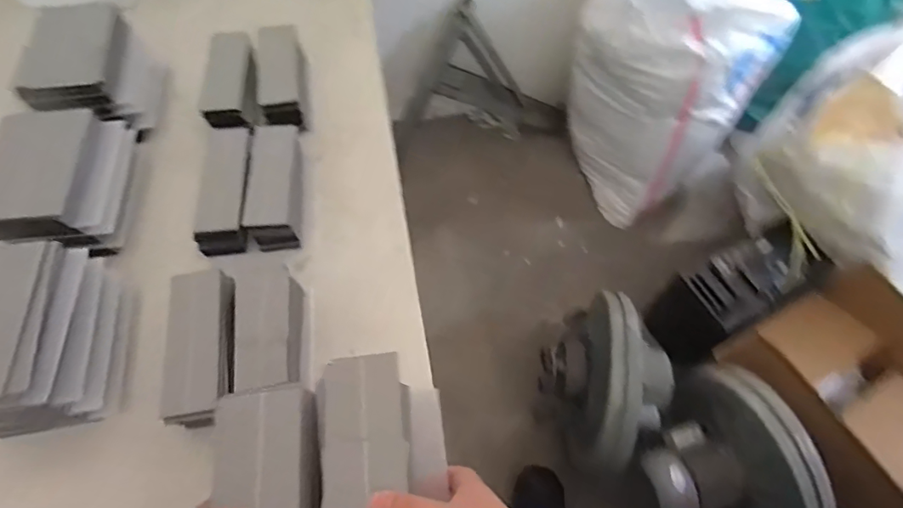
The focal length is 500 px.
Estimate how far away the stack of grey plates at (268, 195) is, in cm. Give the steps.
Edges: (275, 125), (271, 251)
Real span ≈ 17.0 cm
Apparent span = √((275 - 271)² + (251 - 125)²) = 126 px
Depth = focal length · real span / apparent span = 500 · 17.0 / 126 = 67.5 cm
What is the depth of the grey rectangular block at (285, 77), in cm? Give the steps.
Edges: (282, 26), (282, 125)
Real span ≈ 14.9 cm
Apparent span = 125 - 26 = 99 px
Depth = focal length · real span / apparent span = 500 · 14.9 / 99 = 75.3 cm
